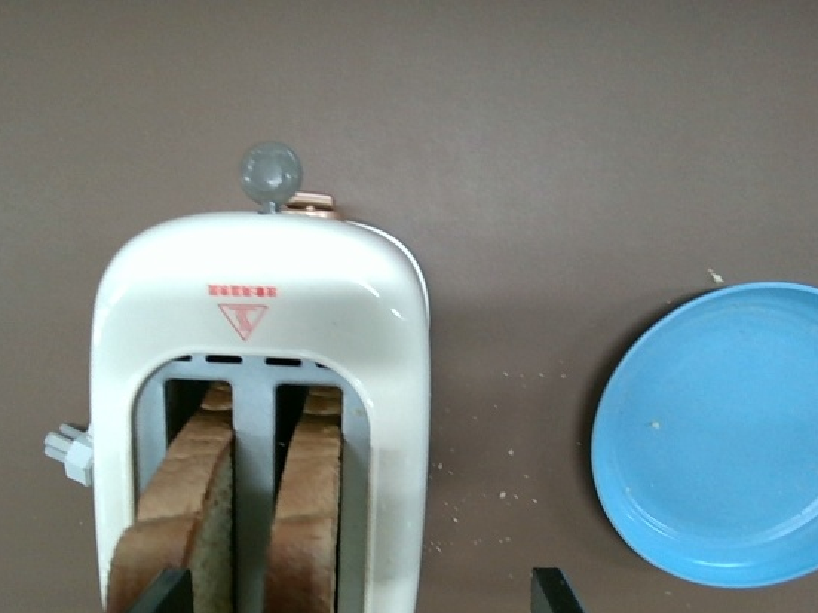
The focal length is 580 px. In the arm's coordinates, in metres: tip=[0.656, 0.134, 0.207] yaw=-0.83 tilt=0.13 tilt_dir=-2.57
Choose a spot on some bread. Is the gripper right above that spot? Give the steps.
Bread: pixel (300, 557)
Where the gripper would land: (375, 499)
Offset right in the picture ~ -0.017 m
Offset up in the picture ~ 0.010 m, after correcting for the viewing angle (in raw pixels, the point is below the landing spot)
Picture right, in the arm's axes = (cos(yaw), sin(yaw)) = (cos(-0.83), sin(-0.83)) = (0.675, -0.738)
Picture up, in the arm's axes = (-sin(yaw), cos(yaw)) = (0.738, 0.675)
Move = offset right * picture right + offset up * picture up = -0.017 * (0.675, -0.738) + 0.010 * (0.738, 0.675) = (-0.004, 0.019) m
Goal = tip + move = (0.656, 0.134) + (-0.004, 0.019) = (0.652, 0.153) m
Length of the move = sqrt((-0.004)**2 + 0.019**2) = 0.019 m
Lined up (within 0.02 m)? 0.019 < 0.02, so yes
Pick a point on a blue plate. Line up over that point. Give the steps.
Blue plate: pixel (732, 423)
Where the gripper would land: (375, 499)
Offset right in the picture ~ 0.220 m
Offset up in the picture ~ -0.025 m, after correcting for the viewing angle (in raw pixels, the point is above the landing spot)
Picture right, in the arm's axes = (cos(yaw), sin(yaw)) = (cos(-0.83), sin(-0.83)) = (0.675, -0.738)
Picture up, in the arm's axes = (-sin(yaw), cos(yaw)) = (0.738, 0.675)
Move = offset right * picture right + offset up * picture up = 0.220 * (0.675, -0.738) + (-0.025) * (0.738, 0.675) = (0.130, -0.179) m
Goal = tip + move = (0.656, 0.134) + (0.130, -0.179) = (0.786, -0.045) m
Length of the move = sqrt(0.130**2 + (-0.179)**2) = 0.221 m
Lined up before the move (within 0.02 m)? 0.221 >= 0.02, so no
